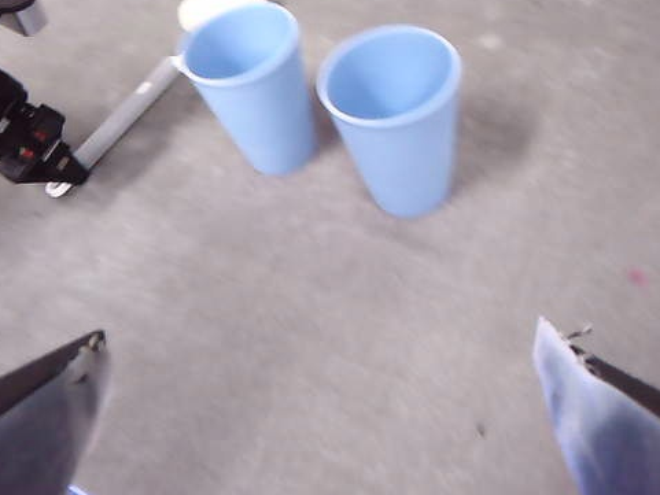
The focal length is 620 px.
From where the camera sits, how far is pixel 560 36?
1.608 feet

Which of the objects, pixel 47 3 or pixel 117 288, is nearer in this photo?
pixel 117 288

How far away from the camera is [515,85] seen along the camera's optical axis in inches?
18.63

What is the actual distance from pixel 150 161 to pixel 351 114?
20.7 centimetres

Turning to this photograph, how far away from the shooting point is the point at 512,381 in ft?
1.160

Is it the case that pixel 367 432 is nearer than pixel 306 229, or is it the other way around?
pixel 367 432

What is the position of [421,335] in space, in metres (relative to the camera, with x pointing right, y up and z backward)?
(0.057, -0.054, -0.382)

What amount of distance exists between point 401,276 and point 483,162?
108mm

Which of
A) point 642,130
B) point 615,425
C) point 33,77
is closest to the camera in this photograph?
point 615,425

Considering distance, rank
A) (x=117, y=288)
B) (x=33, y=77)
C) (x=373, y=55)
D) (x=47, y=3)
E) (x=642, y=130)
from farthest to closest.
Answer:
(x=47, y=3), (x=33, y=77), (x=117, y=288), (x=642, y=130), (x=373, y=55)

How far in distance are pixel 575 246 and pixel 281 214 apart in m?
0.204

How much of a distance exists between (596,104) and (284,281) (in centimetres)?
25.7

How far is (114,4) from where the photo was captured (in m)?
0.666

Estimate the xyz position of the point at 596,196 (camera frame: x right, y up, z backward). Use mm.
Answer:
(174, 33, -405)

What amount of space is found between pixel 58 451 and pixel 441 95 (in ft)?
0.930

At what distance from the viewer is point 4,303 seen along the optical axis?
1.545 feet

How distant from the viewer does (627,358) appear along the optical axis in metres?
0.345

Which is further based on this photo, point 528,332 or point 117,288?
point 117,288

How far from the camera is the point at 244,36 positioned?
438mm

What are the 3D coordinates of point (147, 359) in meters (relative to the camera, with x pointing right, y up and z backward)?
(-0.122, -0.075, -0.418)

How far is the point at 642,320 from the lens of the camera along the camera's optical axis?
354 millimetres

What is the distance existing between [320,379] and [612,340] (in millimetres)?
170

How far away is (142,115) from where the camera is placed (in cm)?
55.7
